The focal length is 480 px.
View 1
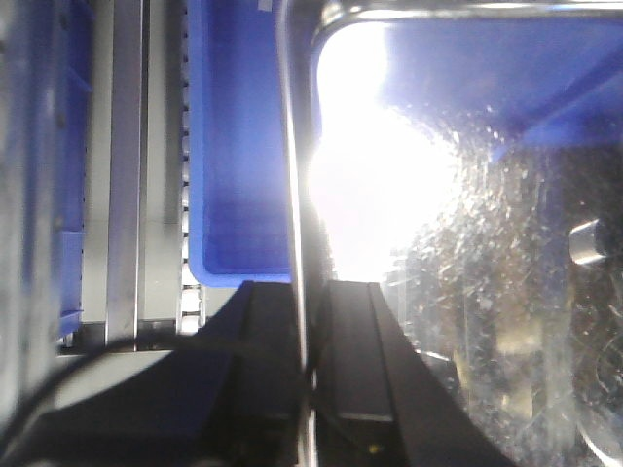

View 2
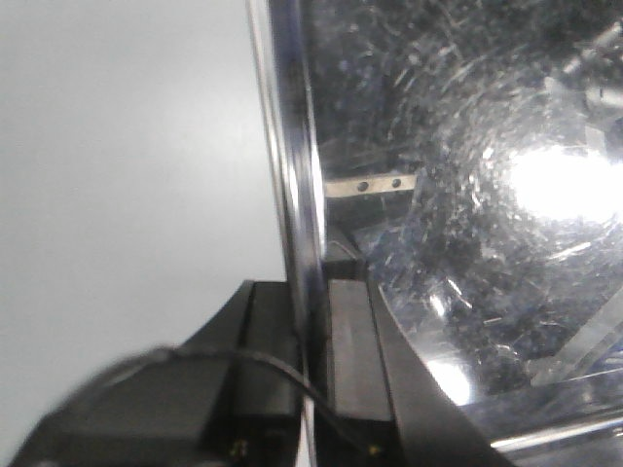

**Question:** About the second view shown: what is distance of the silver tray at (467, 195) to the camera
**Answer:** The silver tray at (467, 195) lies at roughly 17.3 centimetres from the camera.

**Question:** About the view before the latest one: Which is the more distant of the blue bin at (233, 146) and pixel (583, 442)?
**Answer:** Between the blue bin at (233, 146) and pixel (583, 442), the greater distance from the camera belongs to the blue bin at (233, 146).

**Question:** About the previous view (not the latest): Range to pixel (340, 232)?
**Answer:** The depth of pixel (340, 232) is 13.0 centimetres.

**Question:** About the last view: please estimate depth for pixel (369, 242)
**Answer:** The estimated depth of pixel (369, 242) from the camera is 17.4 centimetres.

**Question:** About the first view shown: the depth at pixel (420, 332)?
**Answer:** The camera is separated from pixel (420, 332) by 13.8 centimetres.

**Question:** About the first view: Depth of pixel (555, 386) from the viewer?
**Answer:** The camera sees pixel (555, 386) at a depth of 14.3 centimetres.

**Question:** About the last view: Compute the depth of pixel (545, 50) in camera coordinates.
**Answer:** Along the camera's viewing axis, pixel (545, 50) is 16.0 centimetres out.

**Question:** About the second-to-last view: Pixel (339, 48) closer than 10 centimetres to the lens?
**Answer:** no

